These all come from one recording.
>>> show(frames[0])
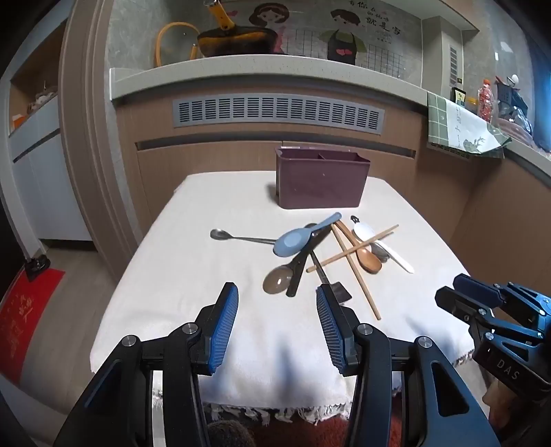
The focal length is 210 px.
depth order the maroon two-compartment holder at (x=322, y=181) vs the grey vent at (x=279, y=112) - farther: the grey vent
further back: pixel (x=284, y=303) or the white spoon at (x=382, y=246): the white spoon at (x=382, y=246)
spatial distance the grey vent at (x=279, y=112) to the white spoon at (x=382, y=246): 41.5 centimetres
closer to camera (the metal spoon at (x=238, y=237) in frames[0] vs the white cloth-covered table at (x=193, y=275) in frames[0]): the white cloth-covered table
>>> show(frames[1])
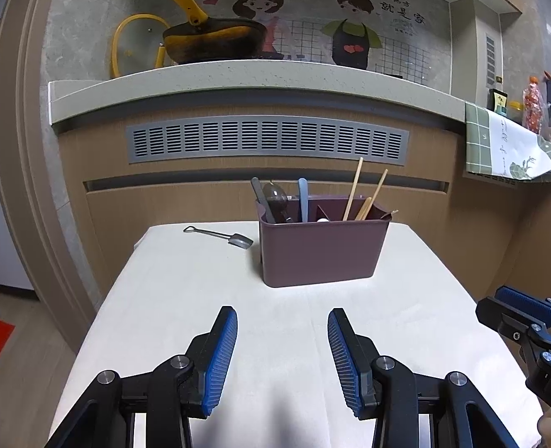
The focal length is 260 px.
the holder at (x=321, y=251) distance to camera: 34.3 centimetres
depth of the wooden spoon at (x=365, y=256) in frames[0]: 30.4 centimetres
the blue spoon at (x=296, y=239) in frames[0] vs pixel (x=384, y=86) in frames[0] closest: the blue spoon at (x=296, y=239) in frames[0]
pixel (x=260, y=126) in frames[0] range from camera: 51.2 centimetres
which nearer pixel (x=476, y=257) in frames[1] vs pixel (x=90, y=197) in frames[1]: pixel (x=90, y=197) in frames[1]
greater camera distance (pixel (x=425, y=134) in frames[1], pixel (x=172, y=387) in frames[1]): pixel (x=425, y=134) in frames[1]
